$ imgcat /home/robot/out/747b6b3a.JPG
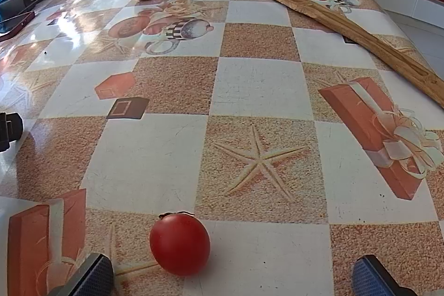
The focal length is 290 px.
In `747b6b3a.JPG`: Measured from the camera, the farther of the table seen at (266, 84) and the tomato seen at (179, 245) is the table.
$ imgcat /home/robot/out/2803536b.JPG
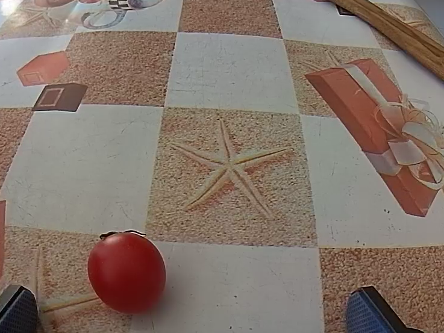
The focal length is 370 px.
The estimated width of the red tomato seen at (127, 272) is 23 mm.
